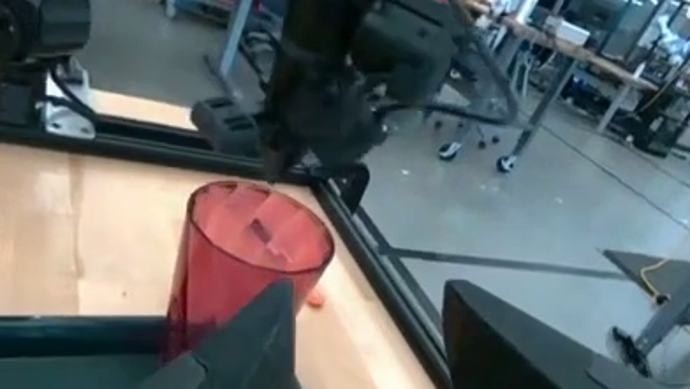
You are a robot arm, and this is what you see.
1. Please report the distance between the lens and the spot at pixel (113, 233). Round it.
20 in.
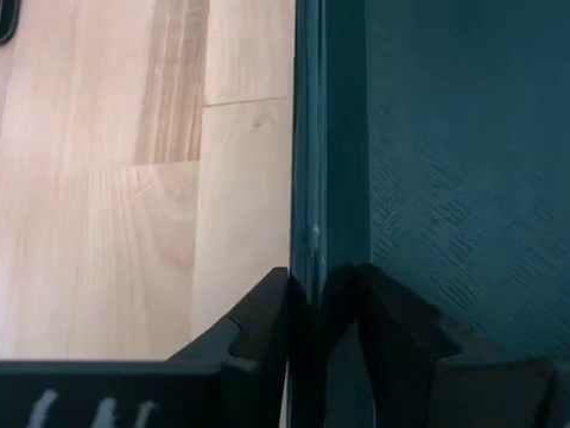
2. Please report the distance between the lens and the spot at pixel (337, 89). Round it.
5 in.
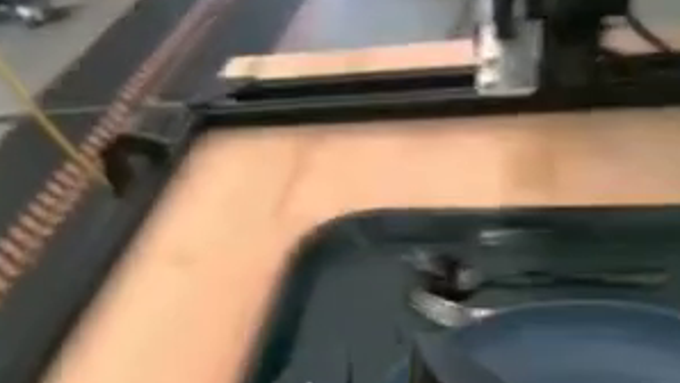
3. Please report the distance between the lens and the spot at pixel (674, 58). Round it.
28 in.
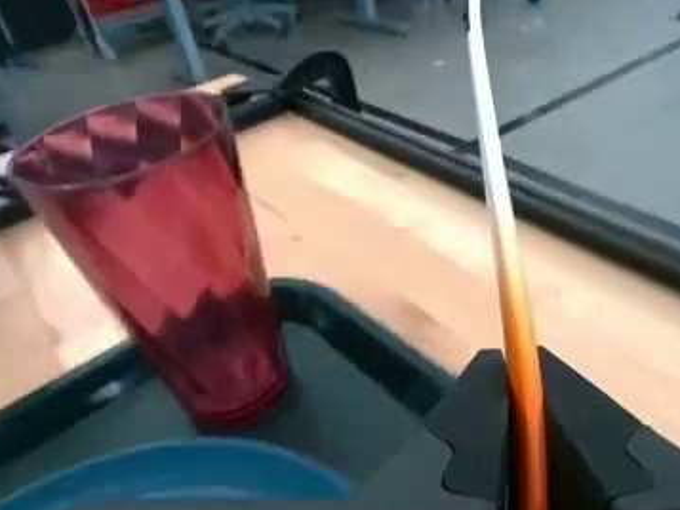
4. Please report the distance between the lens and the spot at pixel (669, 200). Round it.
71 in.
